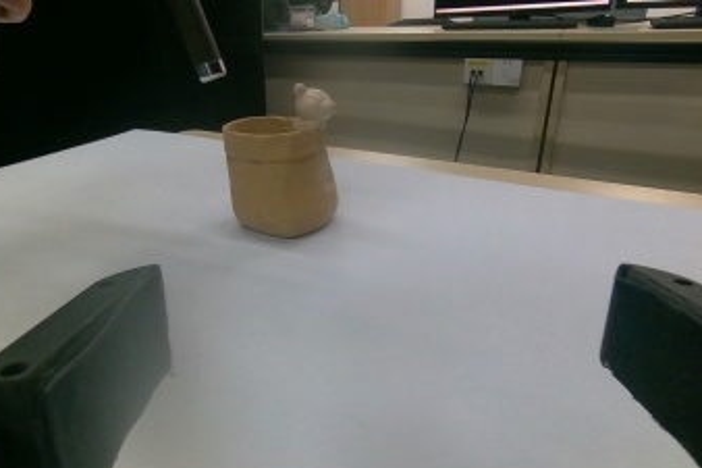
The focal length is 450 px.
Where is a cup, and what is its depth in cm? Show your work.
Position in the image: (281, 182)
Edge pixels: (231, 182), (330, 169)
Apparent span = sqrt((330 - 231)^2 + (182 - 169)^2) = 100 px
Physical span: about 7.5 cm
Distance = focal length * physical span / apparent span = 450 * 7.5 / 100 = 33.8 cm
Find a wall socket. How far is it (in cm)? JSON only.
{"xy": [499, 71], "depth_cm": 134.9}
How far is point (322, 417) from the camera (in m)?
0.19
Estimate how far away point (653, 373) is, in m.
0.08
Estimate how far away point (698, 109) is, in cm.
118.7
